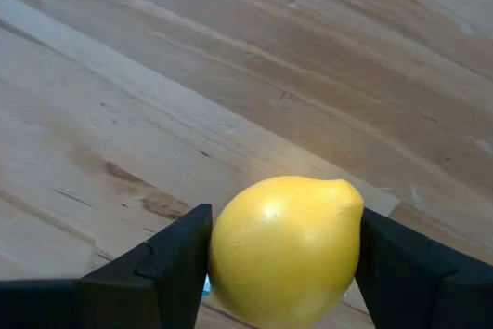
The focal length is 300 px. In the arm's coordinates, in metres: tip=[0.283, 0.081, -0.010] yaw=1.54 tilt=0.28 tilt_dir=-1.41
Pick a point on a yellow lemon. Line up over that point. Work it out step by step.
Yellow lemon: at (285, 245)
Spot straight below the gripper: (281, 212)
Gap right in the image ≈ 0.007 m
Gap up in the image ≈ 0.010 m, ignoring height (the point only appears below the landing spot because of the viewpoint)
Image right, in the arm's axes = (cos(yaw), sin(yaw)) = (cos(1.54), sin(1.54)) = (0.031, 1.000)
Image up, in the arm's axes = (-sin(yaw), cos(yaw)) = (-1.000, 0.031)
Move = gap right * image right + gap up * image up = 0.007 * (0.031, 1.000) + 0.010 * (-1.000, 0.031) = (-0.010, 0.007) m
New position = tip + move = (0.283, 0.081) + (-0.010, 0.007) = (0.273, 0.088) m
Distance to move = sqrt((-0.010)^2 + 0.007^2) = 0.012 m
Lined up before the move (within 0.02 m)? 0.012 < 0.02, so yes
